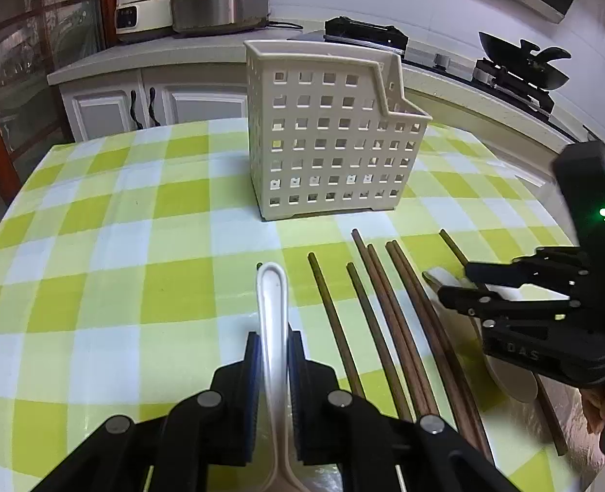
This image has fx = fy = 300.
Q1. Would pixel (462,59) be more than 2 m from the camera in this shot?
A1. No.

